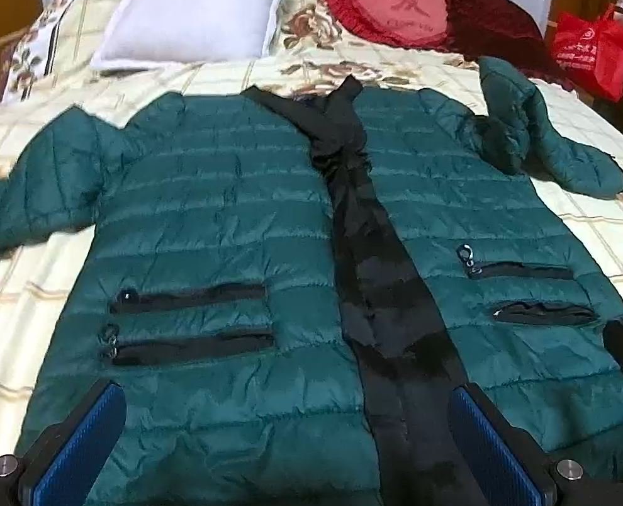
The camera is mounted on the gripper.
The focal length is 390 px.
the depth at the point at (203,301)? Use a full sentence. The point at (203,301) lies at roughly 24.5 cm from the camera.
Can you tell how far the point at (481,417) is from the camera? Use a full sentence. From the viewpoint of this photo, the point at (481,417) is 8.6 cm away.
For my depth test, please say which of the point at (535,80) and the point at (487,211) is the farther object. Use a full sentence. Looking at the point at (535,80) and the point at (487,211), the one further back is the point at (535,80).
I need the actual distance from the point at (203,301) to the point at (481,417), not the on-screen one. Use a full sentence. The Euclidean distance from the point at (203,301) to the point at (481,417) measures 19.7 cm.
Which has more distance from the camera: the point at (58,355) or the point at (598,109)? Use a full sentence. Out of the point at (598,109) and the point at (58,355), the one further from the camera is the point at (598,109).
Can you tell how far the point at (299,370) is from the camera? Use a full sentence. Measured from the camera, the point at (299,370) is 19.7 cm away.
